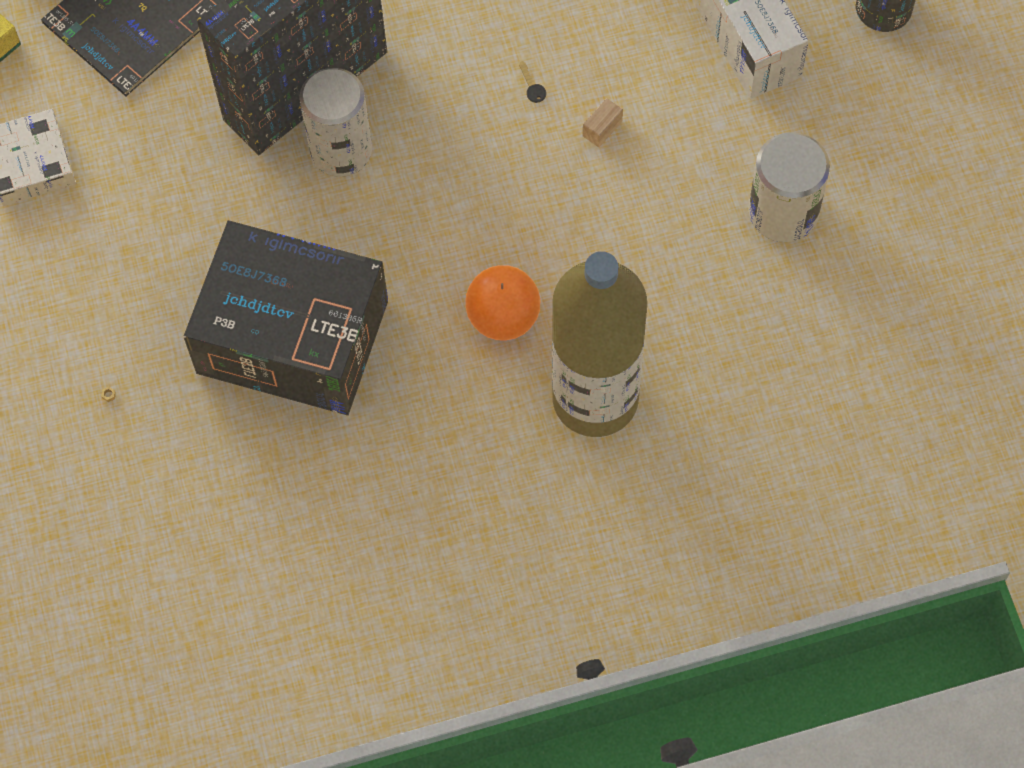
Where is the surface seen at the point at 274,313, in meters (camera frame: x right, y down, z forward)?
(-0.235, -0.070, 2.383)

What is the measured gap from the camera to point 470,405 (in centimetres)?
244.7

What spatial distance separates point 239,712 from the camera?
7.642ft

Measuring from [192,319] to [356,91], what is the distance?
0.949 ft

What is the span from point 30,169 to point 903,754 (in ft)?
4.05

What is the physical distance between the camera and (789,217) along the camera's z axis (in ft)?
8.05

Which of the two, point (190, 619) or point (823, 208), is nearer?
point (190, 619)

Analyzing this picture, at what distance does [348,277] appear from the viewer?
239.7cm

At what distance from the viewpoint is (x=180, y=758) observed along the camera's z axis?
231.3cm

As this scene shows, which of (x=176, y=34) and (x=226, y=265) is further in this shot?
(x=176, y=34)

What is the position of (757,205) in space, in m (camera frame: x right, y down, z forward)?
(0.251, -0.183, 2.470)

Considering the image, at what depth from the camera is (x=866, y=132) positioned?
2.56 m

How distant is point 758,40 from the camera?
2515 millimetres

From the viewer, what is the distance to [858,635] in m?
2.27

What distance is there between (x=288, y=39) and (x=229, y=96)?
107mm

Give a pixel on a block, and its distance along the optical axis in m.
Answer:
(602, 122), 2.537 m

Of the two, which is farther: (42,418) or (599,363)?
(42,418)

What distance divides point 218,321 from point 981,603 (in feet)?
2.59
